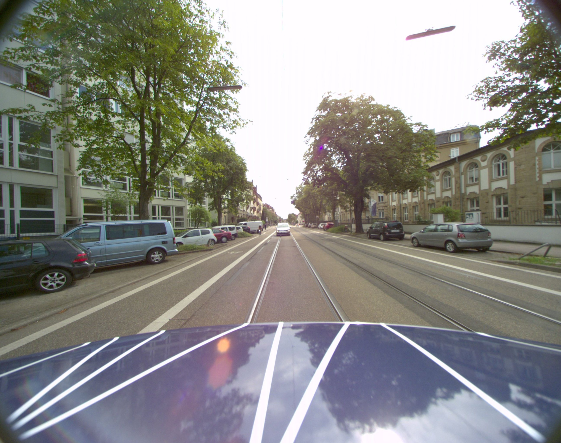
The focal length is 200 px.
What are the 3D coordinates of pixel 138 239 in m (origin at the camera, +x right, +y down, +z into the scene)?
(-5.94, 0.64, 8.16)

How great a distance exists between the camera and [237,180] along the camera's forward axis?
23808 mm

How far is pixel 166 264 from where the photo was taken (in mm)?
9293

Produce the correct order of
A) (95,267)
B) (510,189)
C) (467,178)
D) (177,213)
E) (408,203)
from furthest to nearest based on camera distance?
1. (408,203)
2. (177,213)
3. (467,178)
4. (510,189)
5. (95,267)

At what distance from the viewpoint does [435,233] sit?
34.2 ft

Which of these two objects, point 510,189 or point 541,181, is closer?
point 541,181

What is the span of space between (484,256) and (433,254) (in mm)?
1898

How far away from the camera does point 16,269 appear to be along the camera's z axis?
4752 mm

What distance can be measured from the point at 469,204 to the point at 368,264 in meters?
20.7

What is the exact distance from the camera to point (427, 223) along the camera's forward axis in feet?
67.4

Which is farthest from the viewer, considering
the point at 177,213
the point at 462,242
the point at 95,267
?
the point at 177,213

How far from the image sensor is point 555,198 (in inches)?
599

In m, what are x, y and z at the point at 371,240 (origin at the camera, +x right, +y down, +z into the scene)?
(7.86, 1.49, 17.29)

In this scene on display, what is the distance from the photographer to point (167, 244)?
29.1ft

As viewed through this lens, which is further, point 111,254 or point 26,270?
point 111,254

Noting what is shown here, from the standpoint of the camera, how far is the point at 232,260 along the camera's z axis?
31.0 feet

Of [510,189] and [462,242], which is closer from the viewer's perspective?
[462,242]

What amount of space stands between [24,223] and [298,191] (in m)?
63.9

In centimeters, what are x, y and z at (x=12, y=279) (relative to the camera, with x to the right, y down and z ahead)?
(-638, 132, 467)

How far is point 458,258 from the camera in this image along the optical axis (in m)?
8.78

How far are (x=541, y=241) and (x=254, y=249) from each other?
15221mm

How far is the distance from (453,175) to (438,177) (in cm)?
220

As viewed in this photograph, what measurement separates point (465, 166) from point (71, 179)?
1436 inches
